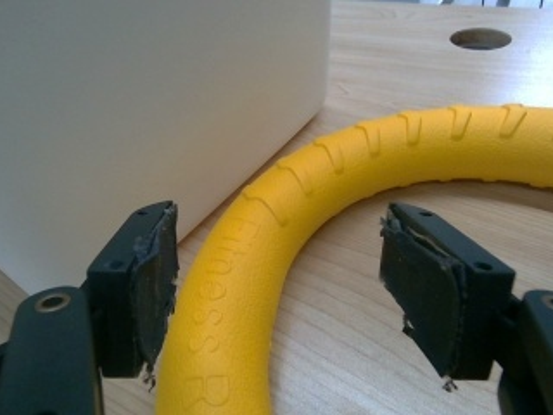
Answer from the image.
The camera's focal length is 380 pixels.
The distance between the lens and the surface at (116, 383) is 16.4 centimetres.
Ranking the surface at (154, 31) and the surface at (484, 163) by depth, the farther comes out as the surface at (484, 163).
The photo places the bin wall seen at (97, 113) at a depth of 14.2 centimetres.
The camera sees the surface at (531, 108) at a depth of 20.6 centimetres.
Measured in 3D, the distance from the surface at (189, 196) to the bin wall seen at (97, 113) is 7.2 centimetres.
The vector from the surface at (484, 163) to the surface at (531, 108) has a length of 3.6 centimetres.
The estimated depth of the surface at (377, 120) from the camera is 21.6 centimetres.
